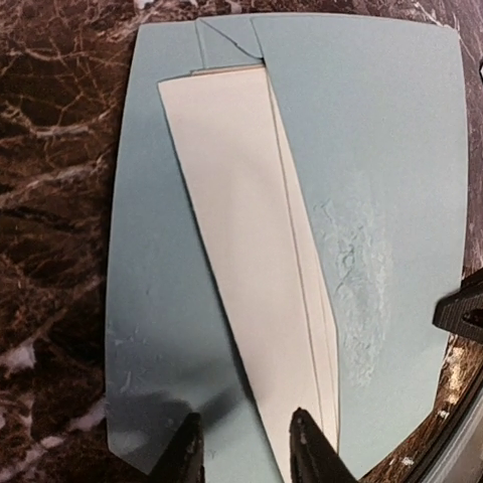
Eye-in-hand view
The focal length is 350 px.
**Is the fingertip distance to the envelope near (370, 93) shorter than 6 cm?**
no

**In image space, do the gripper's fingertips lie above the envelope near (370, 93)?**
no

